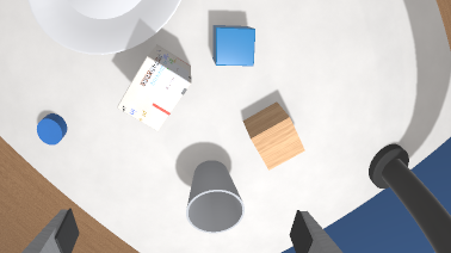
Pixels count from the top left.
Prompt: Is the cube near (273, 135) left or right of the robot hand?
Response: right

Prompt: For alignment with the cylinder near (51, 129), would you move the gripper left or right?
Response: left

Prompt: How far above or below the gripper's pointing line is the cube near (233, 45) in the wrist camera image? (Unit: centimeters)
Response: up 5.3 centimeters

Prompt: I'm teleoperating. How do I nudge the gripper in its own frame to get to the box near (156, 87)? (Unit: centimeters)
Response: left 3.1 centimeters, up 1.5 centimeters and forward 18.1 centimeters

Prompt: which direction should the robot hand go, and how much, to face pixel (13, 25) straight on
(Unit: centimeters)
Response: left 25.1 centimeters and up 10.1 centimeters

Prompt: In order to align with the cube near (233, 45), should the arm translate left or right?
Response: right

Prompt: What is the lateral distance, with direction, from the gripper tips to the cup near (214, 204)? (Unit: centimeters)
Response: right 4.1 centimeters

